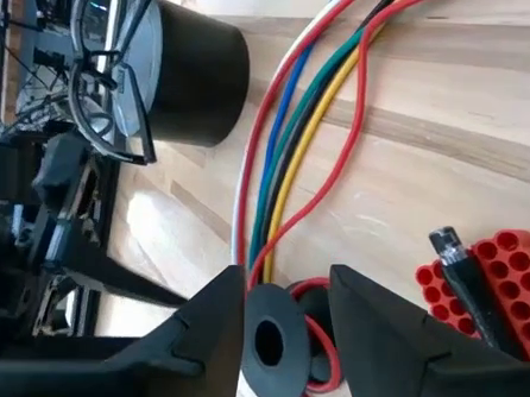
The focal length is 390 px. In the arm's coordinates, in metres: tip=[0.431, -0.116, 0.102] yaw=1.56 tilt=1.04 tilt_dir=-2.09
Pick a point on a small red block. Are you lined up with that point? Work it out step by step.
Small red block: pixel (505, 296)
Going straight down, the gripper lands at: (442, 266)
Offset right in the picture ≈ 0.018 m
Offset up in the picture ≈ -0.011 m
Picture right, in the arm's axes = (cos(yaw), sin(yaw)) = (cos(1.56), sin(1.56)) = (0.011, 1.000)
Picture up, in the arm's axes = (-sin(yaw), cos(yaw)) = (-1.000, 0.011)
Move = offset right × picture right + offset up × picture up = 0.018 × (0.011, 1.000) + (-0.011) × (-1.000, 0.011) = (0.011, 0.018) m
New position = tip + move = (0.431, -0.116) + (0.011, 0.018) = (0.442, -0.098) m
Length of the move = √(0.011² + 0.018²) = 0.021 m
Lined up (within 0.02 m)? 0.021 ≥ 0.02, so no
